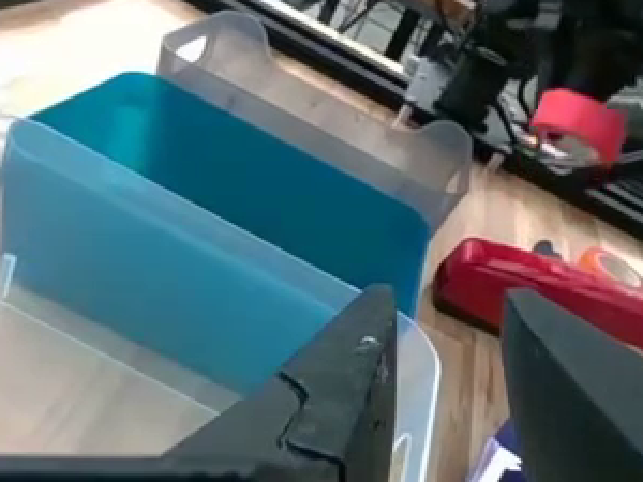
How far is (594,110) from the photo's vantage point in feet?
1.487

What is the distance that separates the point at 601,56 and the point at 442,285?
0.191 metres

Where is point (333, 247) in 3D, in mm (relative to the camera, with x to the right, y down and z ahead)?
(8, 3, 404)

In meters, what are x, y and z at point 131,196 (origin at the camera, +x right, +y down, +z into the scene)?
(-0.075, -0.018, 0.284)

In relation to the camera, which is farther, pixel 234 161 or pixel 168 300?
pixel 234 161

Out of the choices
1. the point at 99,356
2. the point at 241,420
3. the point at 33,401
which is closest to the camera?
the point at 241,420

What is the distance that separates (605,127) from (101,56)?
381 millimetres

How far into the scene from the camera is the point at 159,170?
0.414 meters

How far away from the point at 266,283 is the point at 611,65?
1.016 feet

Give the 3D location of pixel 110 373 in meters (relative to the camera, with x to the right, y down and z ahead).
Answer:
(-0.089, 0.056, 0.308)

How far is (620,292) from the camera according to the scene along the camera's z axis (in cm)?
44.4

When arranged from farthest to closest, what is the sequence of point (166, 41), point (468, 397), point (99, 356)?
point (166, 41), point (468, 397), point (99, 356)

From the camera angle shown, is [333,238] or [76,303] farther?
[333,238]

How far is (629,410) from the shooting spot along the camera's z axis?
0.065m

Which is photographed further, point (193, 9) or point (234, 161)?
point (193, 9)

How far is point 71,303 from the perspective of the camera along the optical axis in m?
0.320

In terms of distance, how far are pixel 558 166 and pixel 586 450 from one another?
2.386 ft

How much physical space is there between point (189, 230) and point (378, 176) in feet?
0.478

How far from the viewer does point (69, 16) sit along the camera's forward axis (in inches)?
23.26

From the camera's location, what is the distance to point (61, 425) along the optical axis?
28.0cm

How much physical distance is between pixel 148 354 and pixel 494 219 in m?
0.383

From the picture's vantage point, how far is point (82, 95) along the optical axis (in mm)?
355

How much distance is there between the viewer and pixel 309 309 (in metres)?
0.288
